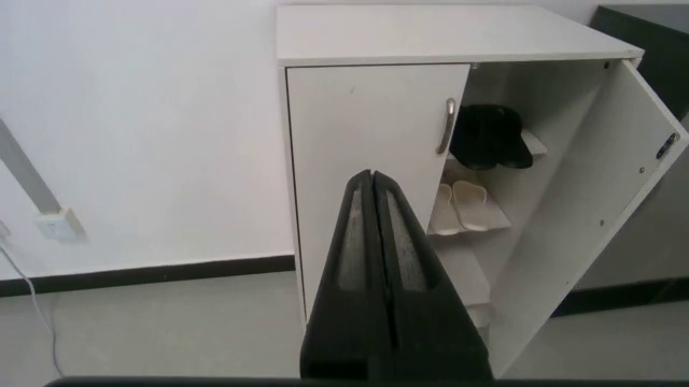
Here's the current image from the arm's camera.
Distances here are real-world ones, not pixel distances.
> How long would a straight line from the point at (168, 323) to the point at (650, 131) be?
Estimated: 1108mm.
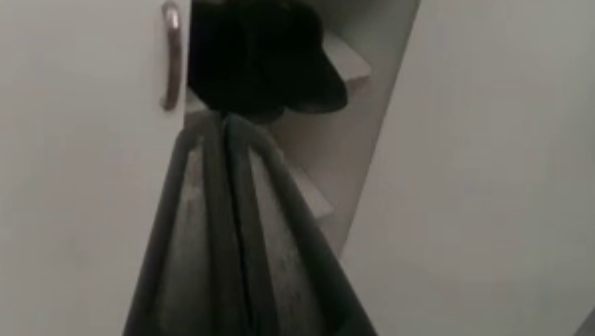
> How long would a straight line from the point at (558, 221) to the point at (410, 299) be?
Estimated: 204mm.
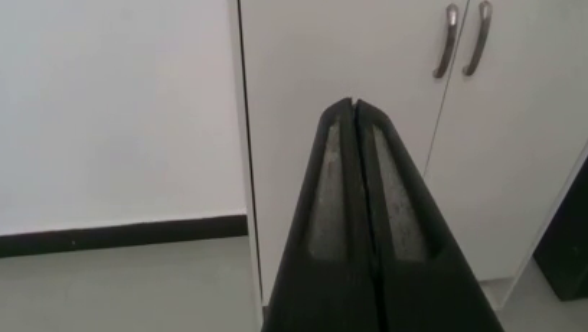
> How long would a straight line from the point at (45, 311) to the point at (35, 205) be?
Estimated: 215mm.
